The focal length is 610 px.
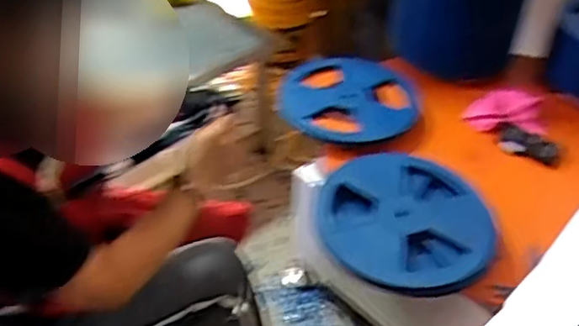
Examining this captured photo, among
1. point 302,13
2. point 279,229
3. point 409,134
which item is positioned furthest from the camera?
point 302,13

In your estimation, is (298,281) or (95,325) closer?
(95,325)

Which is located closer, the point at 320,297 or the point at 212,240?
the point at 212,240

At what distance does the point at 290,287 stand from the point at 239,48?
617 mm

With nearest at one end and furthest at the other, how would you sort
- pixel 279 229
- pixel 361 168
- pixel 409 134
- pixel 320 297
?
pixel 361 168 < pixel 409 134 < pixel 320 297 < pixel 279 229

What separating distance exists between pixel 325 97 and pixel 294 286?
1.693 feet

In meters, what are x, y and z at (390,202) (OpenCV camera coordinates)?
(0.175, 0.069, 1.054)

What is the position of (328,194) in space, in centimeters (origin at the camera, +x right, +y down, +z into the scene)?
(6.9, 5.5, 107.5)

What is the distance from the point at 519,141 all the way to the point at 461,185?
233 millimetres

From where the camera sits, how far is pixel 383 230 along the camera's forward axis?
1019mm

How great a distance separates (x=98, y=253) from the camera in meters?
0.850

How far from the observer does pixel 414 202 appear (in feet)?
3.538

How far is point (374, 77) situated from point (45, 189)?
0.757 meters

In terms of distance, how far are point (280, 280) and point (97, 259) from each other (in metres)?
0.756

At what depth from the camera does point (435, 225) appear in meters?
1.043

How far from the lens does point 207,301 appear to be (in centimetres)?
110.6

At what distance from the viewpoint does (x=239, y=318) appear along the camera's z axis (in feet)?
3.671

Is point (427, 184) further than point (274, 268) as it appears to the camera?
No

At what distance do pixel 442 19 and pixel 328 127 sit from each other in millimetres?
428

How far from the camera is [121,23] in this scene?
55.22 inches

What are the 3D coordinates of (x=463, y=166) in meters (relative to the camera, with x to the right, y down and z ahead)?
(0.349, 0.008, 1.230)

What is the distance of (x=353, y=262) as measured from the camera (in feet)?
3.186

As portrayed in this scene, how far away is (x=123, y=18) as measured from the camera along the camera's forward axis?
138.5 centimetres
